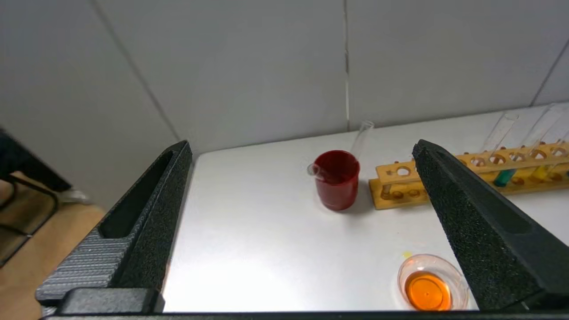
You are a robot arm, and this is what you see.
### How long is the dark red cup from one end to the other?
11.1 centimetres

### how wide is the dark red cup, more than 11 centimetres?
No

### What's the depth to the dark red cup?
55.3 centimetres

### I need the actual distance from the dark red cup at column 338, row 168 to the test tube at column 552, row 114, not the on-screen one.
46.7 centimetres

